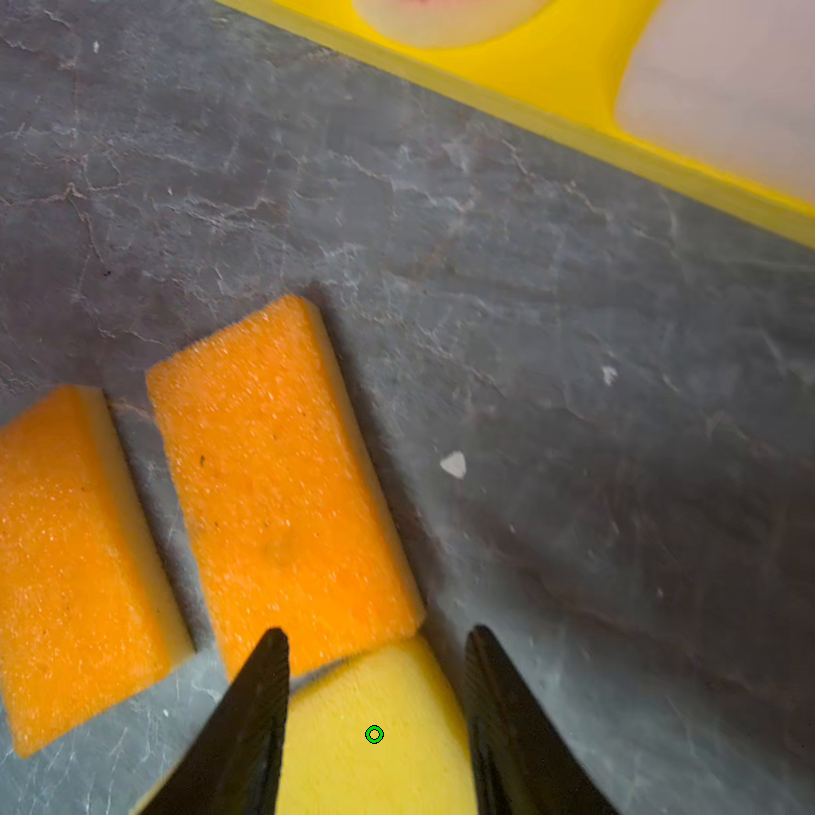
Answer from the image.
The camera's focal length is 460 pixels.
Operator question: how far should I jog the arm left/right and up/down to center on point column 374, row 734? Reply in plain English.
The offset is 0.003 metres right and 0.059 metres down.

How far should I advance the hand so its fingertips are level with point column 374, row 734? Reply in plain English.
Roughly 0.018 metres ahead of the tips.

